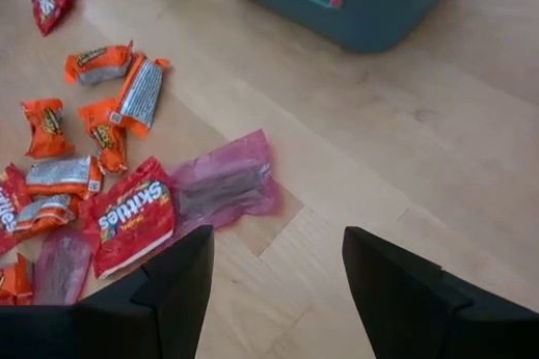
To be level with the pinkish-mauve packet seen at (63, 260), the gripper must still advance 5.3in.
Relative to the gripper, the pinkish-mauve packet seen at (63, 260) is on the left.
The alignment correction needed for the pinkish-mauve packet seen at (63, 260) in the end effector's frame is 6.4in left and 4.1in down.
